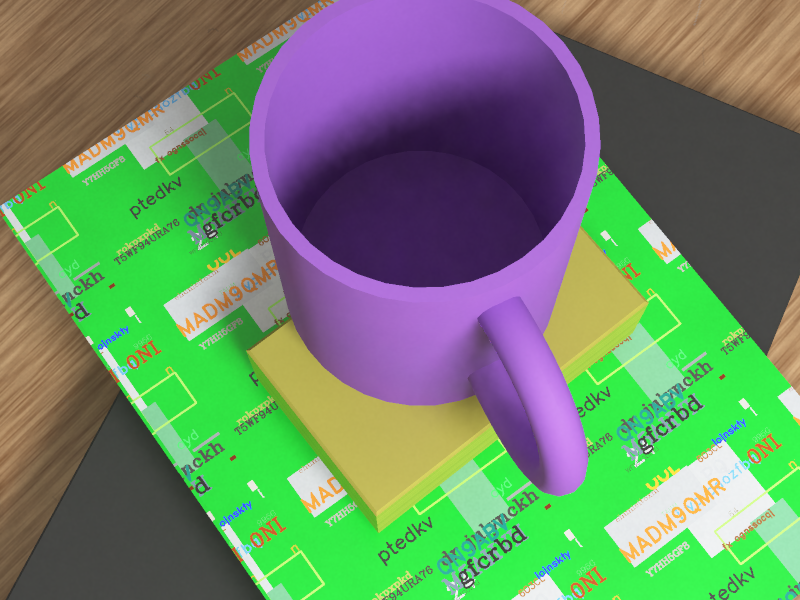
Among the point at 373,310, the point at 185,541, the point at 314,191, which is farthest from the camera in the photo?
the point at 185,541

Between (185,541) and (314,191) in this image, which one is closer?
(314,191)

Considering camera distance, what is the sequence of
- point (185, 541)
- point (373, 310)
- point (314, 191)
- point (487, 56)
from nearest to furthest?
point (373, 310)
point (487, 56)
point (314, 191)
point (185, 541)

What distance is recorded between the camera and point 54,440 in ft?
1.44

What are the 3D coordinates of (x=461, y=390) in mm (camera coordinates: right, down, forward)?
(15, 22, 345)

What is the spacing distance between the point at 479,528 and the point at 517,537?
1.0 cm

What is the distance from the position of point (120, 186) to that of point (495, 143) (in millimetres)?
114

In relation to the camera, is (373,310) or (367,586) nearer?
(373,310)

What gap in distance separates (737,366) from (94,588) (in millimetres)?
186

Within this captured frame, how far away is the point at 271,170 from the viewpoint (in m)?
0.30

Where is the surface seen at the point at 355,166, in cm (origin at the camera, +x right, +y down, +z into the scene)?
(-1.1, -3.4, 36.9)

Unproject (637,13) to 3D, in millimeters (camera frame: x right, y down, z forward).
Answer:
(79, -96, 481)

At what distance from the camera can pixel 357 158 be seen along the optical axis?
36.5 cm

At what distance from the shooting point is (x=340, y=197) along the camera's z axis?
0.37 meters

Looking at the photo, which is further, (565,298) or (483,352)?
(565,298)

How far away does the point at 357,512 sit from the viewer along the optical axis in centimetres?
37.5

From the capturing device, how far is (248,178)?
40.4cm

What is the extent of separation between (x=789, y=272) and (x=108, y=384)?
0.21 metres

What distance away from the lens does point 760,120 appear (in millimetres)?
439

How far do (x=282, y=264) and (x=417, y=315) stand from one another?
0.04 metres

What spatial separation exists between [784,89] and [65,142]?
23.6 cm

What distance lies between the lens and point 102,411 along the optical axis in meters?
0.44

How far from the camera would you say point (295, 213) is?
350 mm
